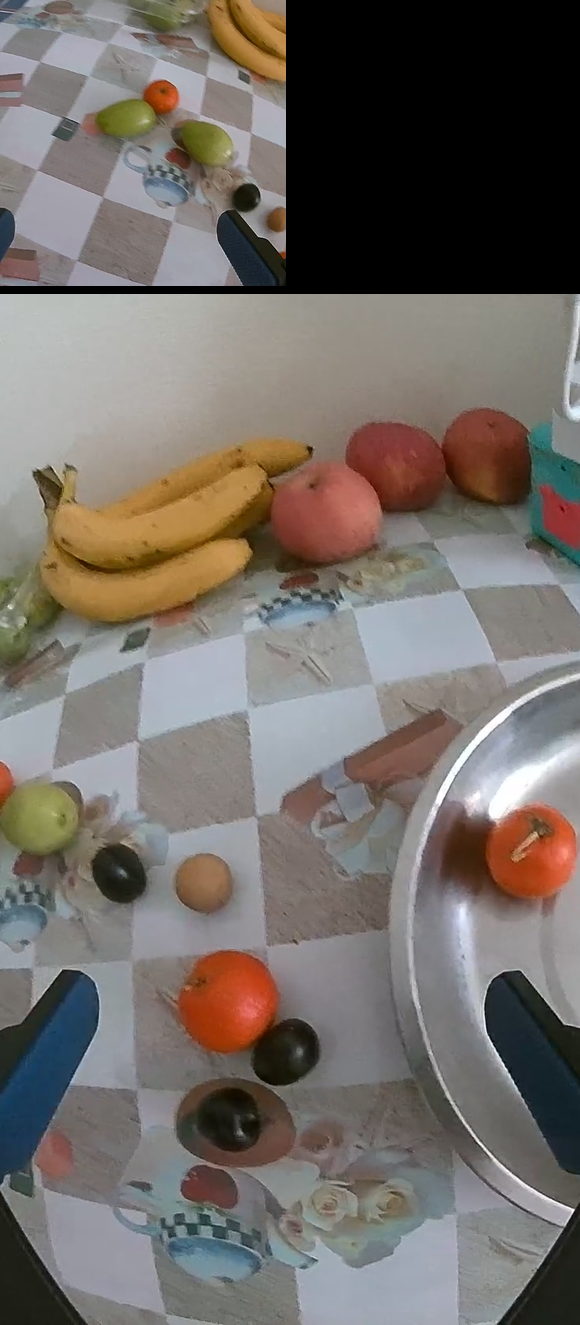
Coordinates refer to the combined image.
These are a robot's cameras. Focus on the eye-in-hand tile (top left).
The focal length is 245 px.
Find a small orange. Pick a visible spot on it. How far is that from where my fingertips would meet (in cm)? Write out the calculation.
Where the fingertips would meet: at (112, 202), depth ≈ 13.1 cm
Small orange: at (160, 95), depth ≈ 24.1 cm
Ahead = object depth - fingertip depth = 24.1 - 13.1 = 11.0 cm
Right of the fingertips ≈ 4.8 cm
Down from the fingertips ≈ -7.8 cm
Distance = sqrt(ahead^2 + right^2 + down^2) = sqrt(11.0^2 + 4.8^2 + (-7.8)^2) = 14.3 cm
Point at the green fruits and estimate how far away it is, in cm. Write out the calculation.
Position in the image: (125, 117)
Edge pixels: (99, 130), (153, 109)
Size in pixels = sqrt((153 - 99)^2 + (130 - 109)^2) = 58 px
True size ≈ 5.5 cm
Distance = focal length * true size / size in pixels = 245 * 5.5 / 58 = 23.2 cm
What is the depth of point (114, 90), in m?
0.274
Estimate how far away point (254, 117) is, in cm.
26.5
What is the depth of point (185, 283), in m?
0.180
